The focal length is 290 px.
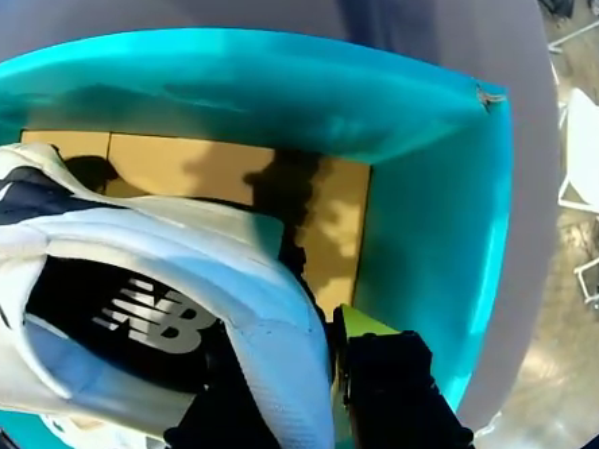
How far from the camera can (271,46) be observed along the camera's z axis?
0.064m

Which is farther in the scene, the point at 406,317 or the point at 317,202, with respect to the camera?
the point at 317,202

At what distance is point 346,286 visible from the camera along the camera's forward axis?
0.210m

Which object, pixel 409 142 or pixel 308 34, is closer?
pixel 409 142

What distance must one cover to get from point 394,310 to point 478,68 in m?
0.236

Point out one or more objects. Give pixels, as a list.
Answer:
- dark insole (119, 317)
- white shoe (132, 271)

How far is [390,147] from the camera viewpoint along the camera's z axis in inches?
5.56

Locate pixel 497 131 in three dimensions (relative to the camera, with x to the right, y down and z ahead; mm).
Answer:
(59, -27, 68)

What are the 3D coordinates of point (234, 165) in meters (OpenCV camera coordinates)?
(-0.047, -0.042, 0.198)

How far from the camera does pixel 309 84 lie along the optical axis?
0.263 feet

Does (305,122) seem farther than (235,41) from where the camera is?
Yes

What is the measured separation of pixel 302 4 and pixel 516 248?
30.5 centimetres

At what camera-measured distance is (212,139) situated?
18.9 centimetres

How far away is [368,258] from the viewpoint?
7.39 inches

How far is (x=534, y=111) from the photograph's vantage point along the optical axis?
0.209 meters

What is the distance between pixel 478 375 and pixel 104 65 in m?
0.384

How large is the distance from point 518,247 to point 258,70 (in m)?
0.283

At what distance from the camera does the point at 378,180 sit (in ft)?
0.603
